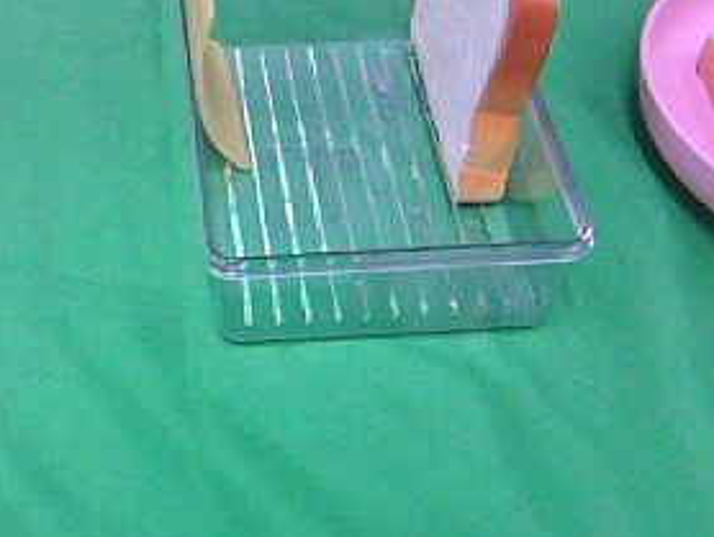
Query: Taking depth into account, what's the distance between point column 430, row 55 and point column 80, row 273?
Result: roughly 7.0 in
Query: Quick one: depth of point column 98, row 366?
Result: roughly 17.5 in
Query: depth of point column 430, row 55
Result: roughly 21.5 in
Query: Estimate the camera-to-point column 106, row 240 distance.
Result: roughly 19.1 in
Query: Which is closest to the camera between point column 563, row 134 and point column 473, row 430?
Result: point column 473, row 430
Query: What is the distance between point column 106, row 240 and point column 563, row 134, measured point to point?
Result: roughly 7.9 in
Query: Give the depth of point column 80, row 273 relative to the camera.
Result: roughly 18.6 in
